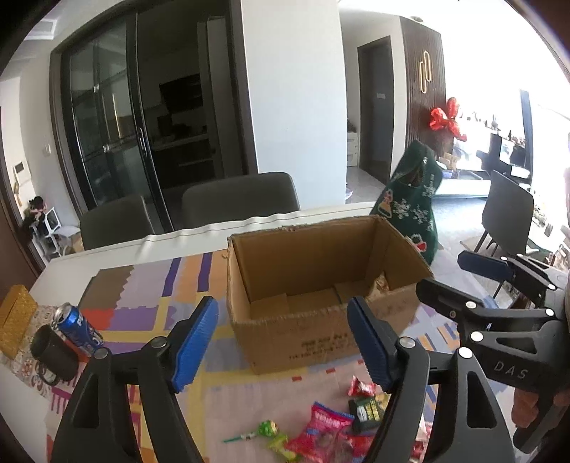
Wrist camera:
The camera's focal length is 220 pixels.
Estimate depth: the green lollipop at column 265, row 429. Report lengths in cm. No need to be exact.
19 centimeters

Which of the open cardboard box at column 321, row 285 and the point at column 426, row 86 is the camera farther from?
the point at column 426, row 86

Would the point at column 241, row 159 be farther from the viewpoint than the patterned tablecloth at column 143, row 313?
yes

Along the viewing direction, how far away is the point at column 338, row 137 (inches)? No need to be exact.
50 inches

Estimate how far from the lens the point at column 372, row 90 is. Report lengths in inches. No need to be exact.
102 inches

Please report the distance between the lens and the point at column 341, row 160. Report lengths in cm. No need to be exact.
137 centimeters

